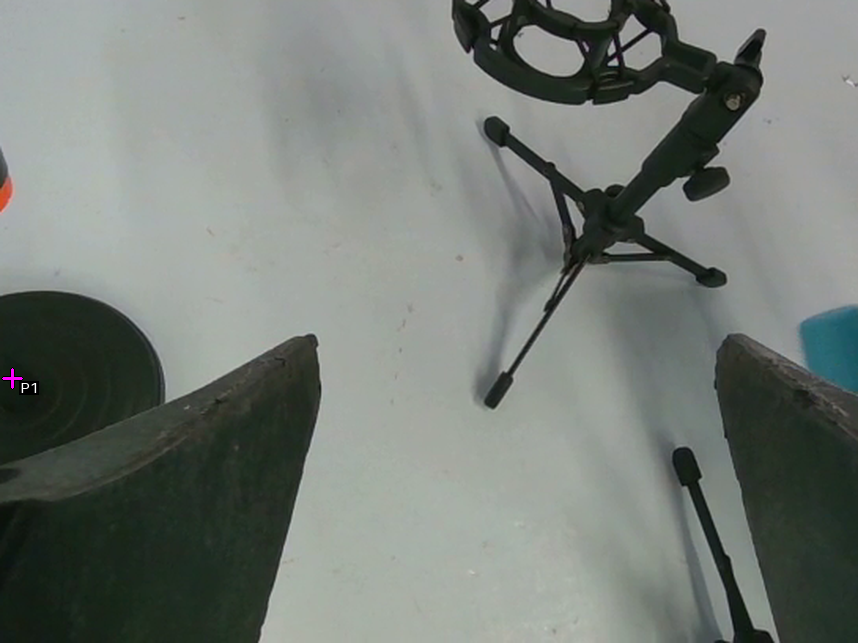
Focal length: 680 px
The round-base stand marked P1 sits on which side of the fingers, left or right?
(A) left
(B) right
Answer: A
